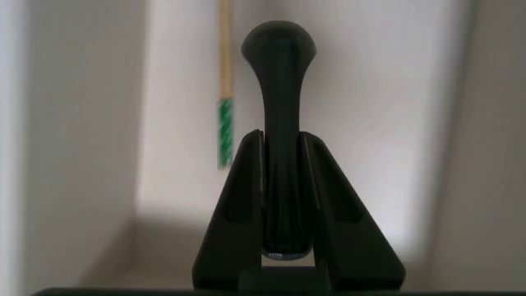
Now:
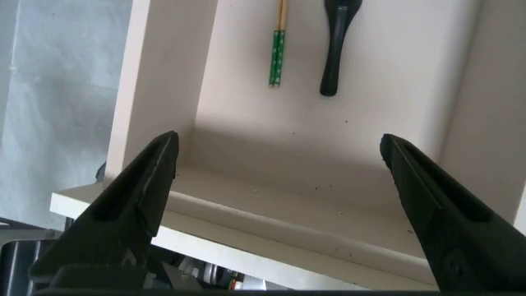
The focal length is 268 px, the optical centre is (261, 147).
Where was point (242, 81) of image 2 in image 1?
[186, 163]
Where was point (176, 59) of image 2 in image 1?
[87, 168]
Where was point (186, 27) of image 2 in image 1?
[98, 123]
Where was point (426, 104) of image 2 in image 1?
[407, 176]
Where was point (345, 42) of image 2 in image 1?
[306, 108]
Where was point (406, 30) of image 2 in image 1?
[376, 90]
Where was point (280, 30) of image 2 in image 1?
[225, 99]
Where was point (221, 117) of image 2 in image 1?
[167, 206]
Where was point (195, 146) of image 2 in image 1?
[139, 244]
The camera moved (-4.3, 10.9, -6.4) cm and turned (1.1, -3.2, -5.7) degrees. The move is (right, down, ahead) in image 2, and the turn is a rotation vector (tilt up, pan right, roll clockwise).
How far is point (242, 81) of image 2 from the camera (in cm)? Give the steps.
Match in image 1: (186, 163)
Lens distortion: small
With the camera's turn undone = (186, 163) rotated by (-1.1, 3.2, 5.7) degrees = (200, 161)
Parallax in y = 161 − 81 = 80 px
Pixels from centre = 161 − 147 = 14 px
Depth = (focal length × move down − pixels from centre × move ahead) ÷ parallax = (268 × 10.9 − 14 × (-6.4)) ÷ 80 = (2921.2 − (-89.6)) ÷ 80 = 3010.8 ÷ 80 = 37.6 cm
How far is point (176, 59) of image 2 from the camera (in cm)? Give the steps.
Match in image 1: (87, 168)
Lens distortion: small
With the camera's turn undone = (87, 168) rotated by (-1.1, 3.2, 5.7) degrees = (106, 156)
Parallax in y = 156 − 59 = 97 px
Pixels from centre = 156 − 147 = 9 px
Depth = (focal length × move down − pixels from centre × move ahead) ÷ parallax = (268 × 10.9 − 9 × (-6.4)) ÷ 97 = (2921.2 − (-57.6)) ÷ 97 = 2978.8 ÷ 97 = 30.7 cm
